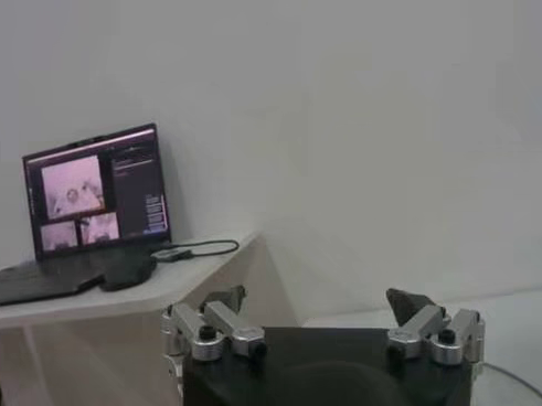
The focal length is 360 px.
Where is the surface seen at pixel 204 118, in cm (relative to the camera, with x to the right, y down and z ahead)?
(-13.8, -17.8, 78.2)

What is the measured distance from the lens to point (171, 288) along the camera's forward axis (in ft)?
1.551

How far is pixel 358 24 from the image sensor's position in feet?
2.173

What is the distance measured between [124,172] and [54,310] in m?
0.387

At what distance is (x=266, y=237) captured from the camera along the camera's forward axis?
2.550ft

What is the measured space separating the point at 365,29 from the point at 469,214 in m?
0.396

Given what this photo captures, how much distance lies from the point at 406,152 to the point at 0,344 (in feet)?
3.027

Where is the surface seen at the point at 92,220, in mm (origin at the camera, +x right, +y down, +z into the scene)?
(-394, 38, 839)

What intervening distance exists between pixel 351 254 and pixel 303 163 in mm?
208

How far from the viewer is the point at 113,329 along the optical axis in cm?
94.0

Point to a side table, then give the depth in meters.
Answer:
(115, 291), 0.510 meters

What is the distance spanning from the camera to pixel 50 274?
2.258 feet

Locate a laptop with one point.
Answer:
(97, 211)

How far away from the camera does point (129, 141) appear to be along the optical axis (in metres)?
0.810

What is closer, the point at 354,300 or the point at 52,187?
the point at 354,300

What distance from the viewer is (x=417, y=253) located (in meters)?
0.684

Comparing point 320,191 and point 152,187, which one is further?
point 152,187

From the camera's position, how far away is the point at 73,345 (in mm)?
988

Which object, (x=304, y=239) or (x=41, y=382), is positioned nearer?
(x=304, y=239)
